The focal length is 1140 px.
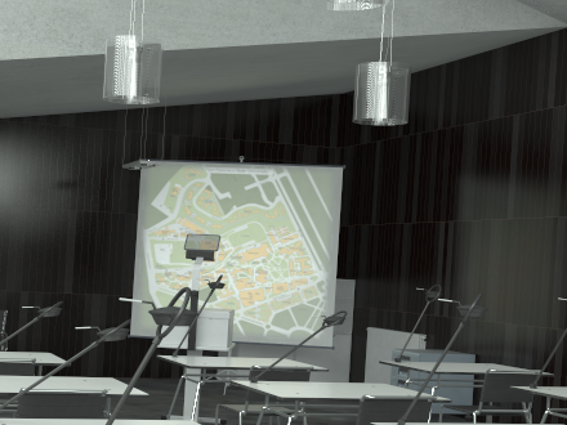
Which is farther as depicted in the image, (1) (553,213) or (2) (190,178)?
(2) (190,178)

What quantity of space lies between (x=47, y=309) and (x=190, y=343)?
9.26ft

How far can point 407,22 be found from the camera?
8.83 metres

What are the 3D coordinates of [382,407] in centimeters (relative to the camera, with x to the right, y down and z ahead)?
(45, 90, 531)

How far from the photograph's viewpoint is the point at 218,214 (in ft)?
37.4

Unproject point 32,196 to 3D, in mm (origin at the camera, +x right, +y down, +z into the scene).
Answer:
(-2591, -173, 11667)

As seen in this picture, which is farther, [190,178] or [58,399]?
[190,178]

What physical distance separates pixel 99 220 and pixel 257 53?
378 cm

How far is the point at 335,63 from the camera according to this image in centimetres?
1010

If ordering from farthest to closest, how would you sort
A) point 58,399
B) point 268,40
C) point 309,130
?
point 309,130, point 268,40, point 58,399

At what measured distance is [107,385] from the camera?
5346 mm

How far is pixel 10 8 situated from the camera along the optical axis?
7683 mm

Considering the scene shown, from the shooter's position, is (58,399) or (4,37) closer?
(58,399)

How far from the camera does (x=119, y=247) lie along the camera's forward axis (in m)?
12.0

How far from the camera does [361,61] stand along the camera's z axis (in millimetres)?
10129

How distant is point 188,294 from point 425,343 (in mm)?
8523

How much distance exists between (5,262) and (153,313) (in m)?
9.25

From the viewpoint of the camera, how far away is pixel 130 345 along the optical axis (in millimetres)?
12036

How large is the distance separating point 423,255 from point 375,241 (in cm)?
100

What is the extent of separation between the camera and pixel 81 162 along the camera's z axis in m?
11.9

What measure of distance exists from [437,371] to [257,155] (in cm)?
574

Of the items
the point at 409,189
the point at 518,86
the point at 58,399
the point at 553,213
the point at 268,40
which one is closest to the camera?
the point at 58,399

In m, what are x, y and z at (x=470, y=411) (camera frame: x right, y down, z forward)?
(1.17, 1.26, 7.34)
